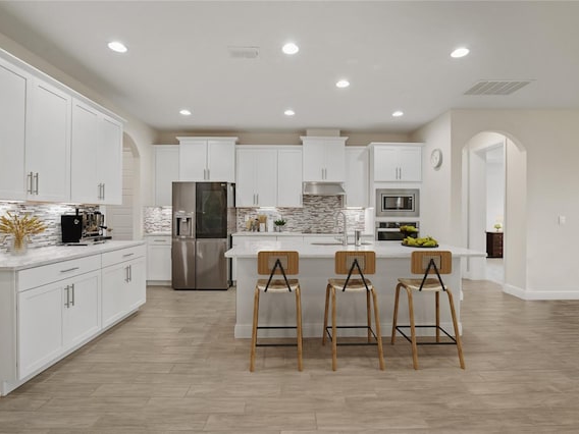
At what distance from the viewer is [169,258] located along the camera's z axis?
6248 mm

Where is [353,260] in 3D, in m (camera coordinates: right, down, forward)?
(0.57, 0.38, 3.02)

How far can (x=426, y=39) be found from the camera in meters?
3.10

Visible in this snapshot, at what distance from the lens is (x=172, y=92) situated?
457 cm

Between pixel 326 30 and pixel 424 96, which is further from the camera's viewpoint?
pixel 424 96

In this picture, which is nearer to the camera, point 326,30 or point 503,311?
point 326,30

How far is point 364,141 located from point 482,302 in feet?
12.0

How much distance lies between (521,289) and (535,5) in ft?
14.1

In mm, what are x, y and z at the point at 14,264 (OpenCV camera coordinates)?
(-1967, 340, 2462)

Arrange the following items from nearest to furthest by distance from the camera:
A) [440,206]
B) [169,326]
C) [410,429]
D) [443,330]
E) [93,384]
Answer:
[410,429]
[93,384]
[443,330]
[169,326]
[440,206]

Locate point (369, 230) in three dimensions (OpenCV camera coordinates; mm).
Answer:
(1556, 267, 6599)

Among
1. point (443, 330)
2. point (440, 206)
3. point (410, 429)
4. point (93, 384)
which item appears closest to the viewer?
point (410, 429)

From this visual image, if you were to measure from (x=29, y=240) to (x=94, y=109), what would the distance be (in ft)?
5.26

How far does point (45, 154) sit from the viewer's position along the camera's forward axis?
315cm

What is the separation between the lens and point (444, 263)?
3045 mm

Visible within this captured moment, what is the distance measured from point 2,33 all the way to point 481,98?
5500 mm

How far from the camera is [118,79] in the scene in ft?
13.6

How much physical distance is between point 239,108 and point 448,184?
11.4 feet

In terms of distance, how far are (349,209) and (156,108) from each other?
3.95 metres

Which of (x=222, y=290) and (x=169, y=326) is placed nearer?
(x=169, y=326)

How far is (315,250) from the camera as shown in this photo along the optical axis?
139 inches

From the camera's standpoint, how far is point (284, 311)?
3628 millimetres

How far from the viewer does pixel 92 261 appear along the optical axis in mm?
3388
